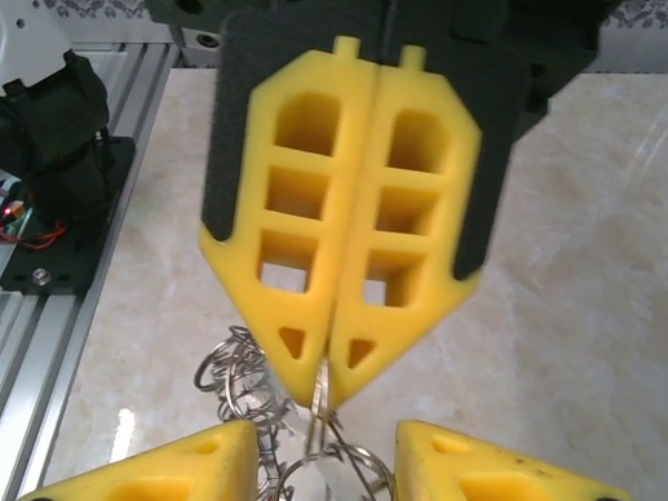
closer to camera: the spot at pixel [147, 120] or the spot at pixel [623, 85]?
The spot at pixel [147, 120]
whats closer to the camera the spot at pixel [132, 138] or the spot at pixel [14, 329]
The spot at pixel [14, 329]
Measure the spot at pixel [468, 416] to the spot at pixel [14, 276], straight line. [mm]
Around 371 mm
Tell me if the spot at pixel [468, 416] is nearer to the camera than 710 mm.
Yep
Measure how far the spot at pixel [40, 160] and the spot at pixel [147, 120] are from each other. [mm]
Around 216 mm
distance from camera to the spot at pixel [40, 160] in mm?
Around 368 mm
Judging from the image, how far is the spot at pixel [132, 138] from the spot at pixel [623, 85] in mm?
Around 609 mm
